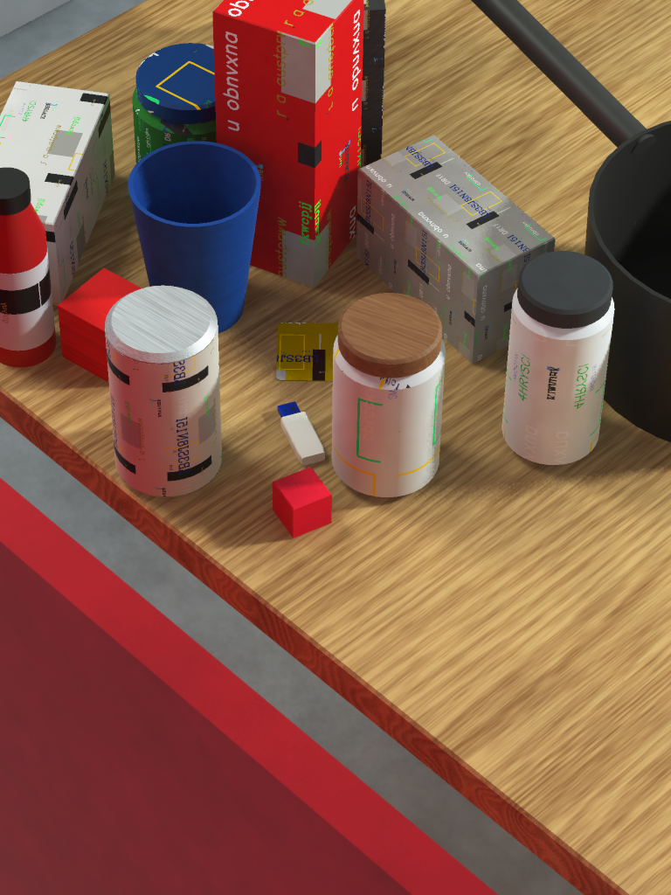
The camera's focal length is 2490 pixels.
Question: The cup at 197,197 is less than 2 m from camera, true?
Answer: yes

Question: What's the range from the camera to the plug at 300,434? A rough figure will do.
Answer: roughly 1.6 m

Question: Estimate the distance from the camera to the spot at pixel 141,269. A rough figure will do.
Answer: roughly 1.7 m

Question: Compute the depth of the cube at 301,502 in camera coordinates. A rough figure will do.
Answer: roughly 1.5 m

Question: I want to know how far the box at 294,123 is from the camera. A rough figure will do.
Answer: roughly 1.6 m

Question: Estimate depth: the spot at pixel 600,155. A rough figure will do.
Answer: roughly 1.8 m

Question: Say how far the spot at pixel 153,335 is from the box at 294,123. A rough figure will do.
Answer: roughly 0.2 m

Question: I want to know how far the spot at pixel 153,335 is from the camera. A rough figure will do.
Answer: roughly 1.4 m

